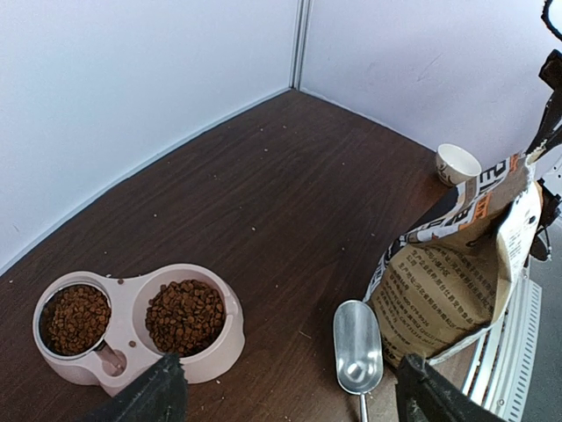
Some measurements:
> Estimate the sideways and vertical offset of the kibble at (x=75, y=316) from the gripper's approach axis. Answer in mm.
left by 268; down by 141
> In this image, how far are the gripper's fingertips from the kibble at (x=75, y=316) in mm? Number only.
336
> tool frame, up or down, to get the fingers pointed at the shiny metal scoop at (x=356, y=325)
down
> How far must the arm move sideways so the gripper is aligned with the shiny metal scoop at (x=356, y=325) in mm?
right by 77
